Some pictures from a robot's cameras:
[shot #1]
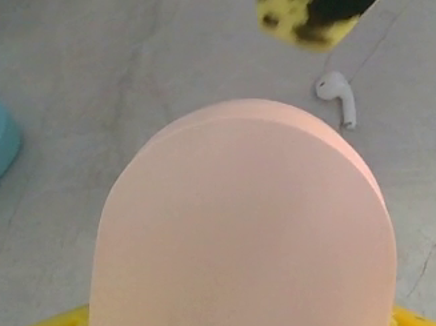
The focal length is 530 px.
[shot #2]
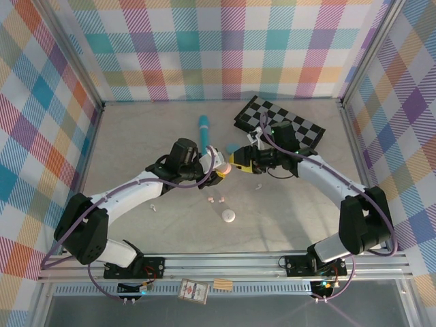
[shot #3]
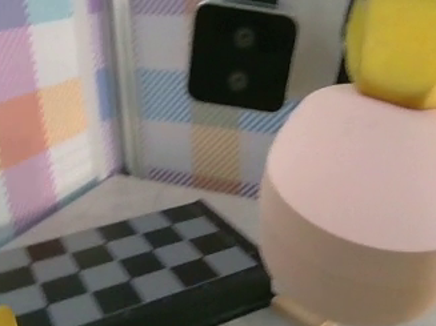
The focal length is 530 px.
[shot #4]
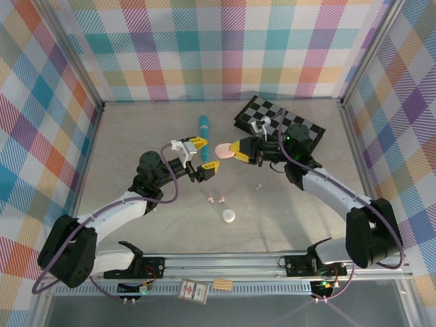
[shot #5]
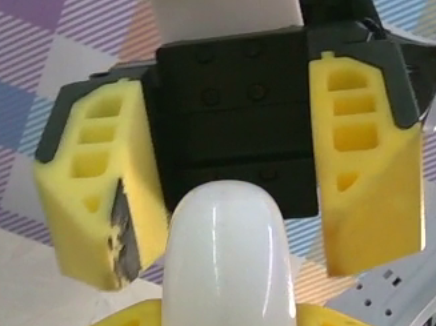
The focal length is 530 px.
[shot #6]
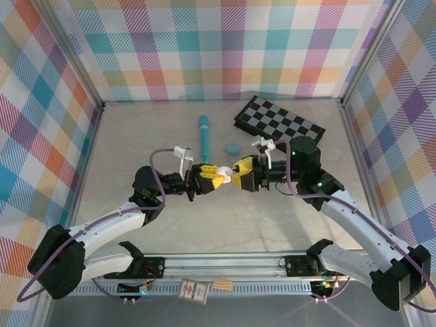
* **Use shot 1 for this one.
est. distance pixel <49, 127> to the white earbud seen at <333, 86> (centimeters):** 15.6
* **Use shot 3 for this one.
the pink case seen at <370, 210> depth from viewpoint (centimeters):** 8.6
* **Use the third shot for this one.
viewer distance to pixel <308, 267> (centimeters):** 8.9
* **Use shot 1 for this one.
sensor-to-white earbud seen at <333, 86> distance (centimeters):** 27.6
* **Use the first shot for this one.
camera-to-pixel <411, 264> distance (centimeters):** 23.7
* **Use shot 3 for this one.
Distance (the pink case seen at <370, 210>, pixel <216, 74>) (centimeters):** 12.7
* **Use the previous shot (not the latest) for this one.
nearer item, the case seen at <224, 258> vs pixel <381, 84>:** case seen at <224, 258>
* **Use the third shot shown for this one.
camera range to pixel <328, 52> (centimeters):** 20.5
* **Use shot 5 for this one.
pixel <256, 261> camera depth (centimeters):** 7.4
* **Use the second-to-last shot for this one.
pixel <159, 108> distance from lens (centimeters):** 17.9
